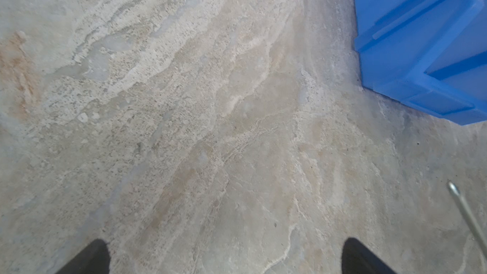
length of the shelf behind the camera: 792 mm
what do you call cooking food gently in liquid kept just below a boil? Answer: simmering
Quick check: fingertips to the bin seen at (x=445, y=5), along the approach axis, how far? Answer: about 6.1 in
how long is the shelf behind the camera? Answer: the shelf behind the camera is 792 mm long.
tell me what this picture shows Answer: a mottled stone-look surface with part of a blue plastic container at the top right, the tip of a thin greyish rod at the right edge, and two dark gripper fingertips at the bottom.
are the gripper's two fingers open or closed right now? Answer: they're open, with a wide gap between them.
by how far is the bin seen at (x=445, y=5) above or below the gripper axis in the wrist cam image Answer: up 2.8 in
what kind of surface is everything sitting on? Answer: it's a grey-beige surface with a veined, stone-like pattern.
